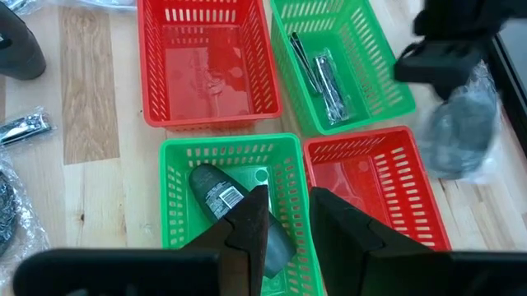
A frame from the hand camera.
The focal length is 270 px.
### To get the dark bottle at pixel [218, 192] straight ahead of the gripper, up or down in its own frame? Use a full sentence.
For pointing at the dark bottle at pixel [218, 192], the required vertical shift in the gripper's frame is down.

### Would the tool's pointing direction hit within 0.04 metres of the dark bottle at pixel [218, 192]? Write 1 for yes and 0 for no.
0

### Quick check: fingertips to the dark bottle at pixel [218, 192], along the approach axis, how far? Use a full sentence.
To be level with the dark bottle at pixel [218, 192], the gripper must still advance 10.5 centimetres.

